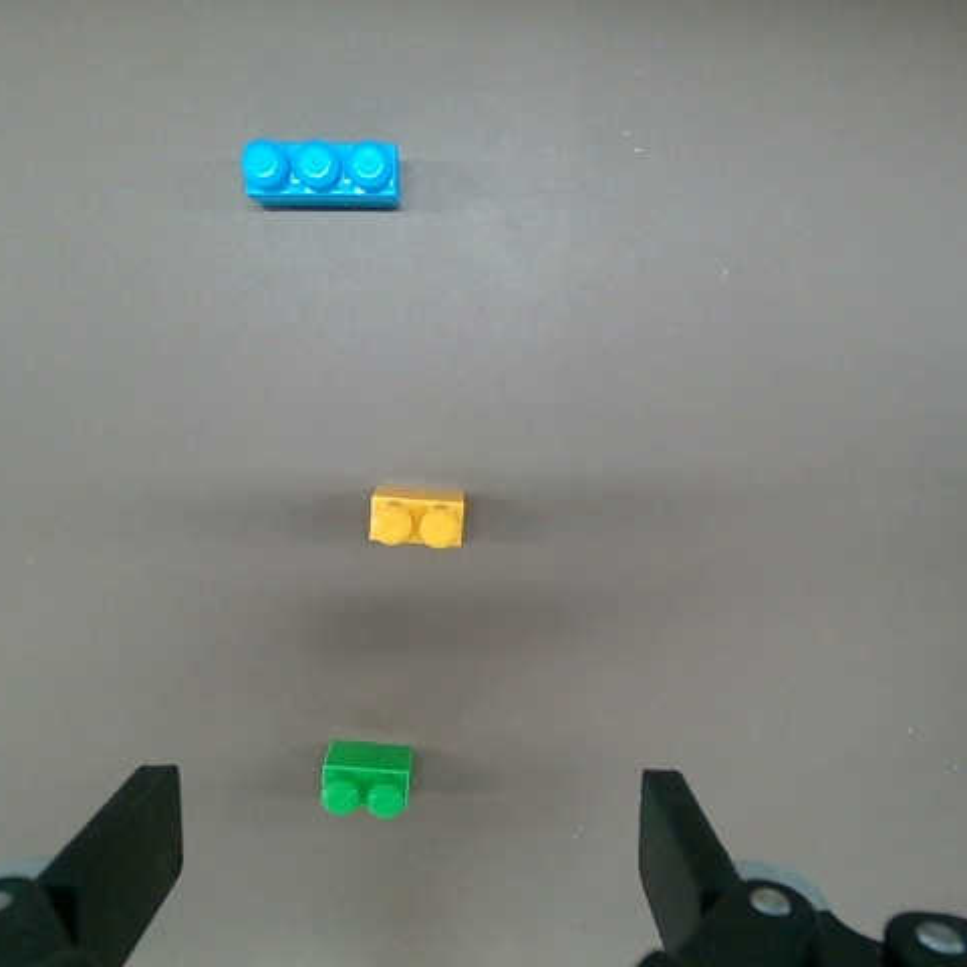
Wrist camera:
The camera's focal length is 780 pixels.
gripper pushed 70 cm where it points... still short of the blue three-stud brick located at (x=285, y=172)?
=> nope
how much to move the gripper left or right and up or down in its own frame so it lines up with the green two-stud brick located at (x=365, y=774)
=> Go 6.1 cm left and 17.7 cm down.
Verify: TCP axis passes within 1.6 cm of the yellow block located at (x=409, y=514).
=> nope
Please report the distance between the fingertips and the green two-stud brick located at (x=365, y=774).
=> approx 43.0 cm
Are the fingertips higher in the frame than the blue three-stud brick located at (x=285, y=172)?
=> Nope.
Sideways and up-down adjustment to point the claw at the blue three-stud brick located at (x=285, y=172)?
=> Translate 10.0 cm left and 23.1 cm up.
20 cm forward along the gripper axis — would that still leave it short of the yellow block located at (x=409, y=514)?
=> yep
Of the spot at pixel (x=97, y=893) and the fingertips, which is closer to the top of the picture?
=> The fingertips are closer to the top edge than the spot at pixel (x=97, y=893).
